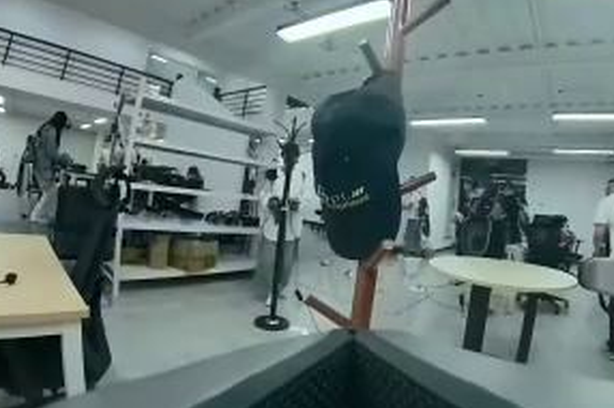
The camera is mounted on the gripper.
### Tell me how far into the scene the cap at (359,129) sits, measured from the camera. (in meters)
It's 0.392 meters away.

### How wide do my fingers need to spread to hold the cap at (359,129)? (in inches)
Around 4.3 inches, I'd say.

